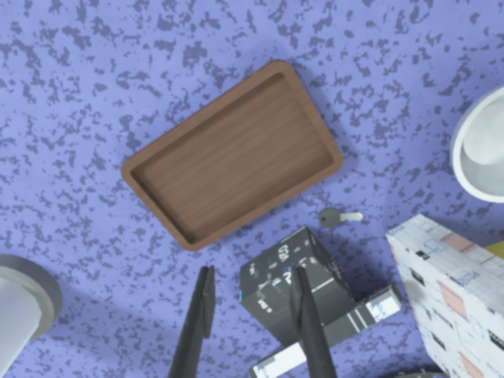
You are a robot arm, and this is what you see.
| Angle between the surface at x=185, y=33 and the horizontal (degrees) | 0 |
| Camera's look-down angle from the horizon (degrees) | 66 |
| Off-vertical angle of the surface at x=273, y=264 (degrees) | 0 |
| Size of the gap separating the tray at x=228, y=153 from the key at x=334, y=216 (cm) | 3.1 |
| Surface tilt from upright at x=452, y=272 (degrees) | 0 |
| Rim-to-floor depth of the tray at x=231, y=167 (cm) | 0.9 |
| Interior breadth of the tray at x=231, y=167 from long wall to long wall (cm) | 8.0 |
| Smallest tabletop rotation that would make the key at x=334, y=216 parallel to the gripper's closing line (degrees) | 3 |
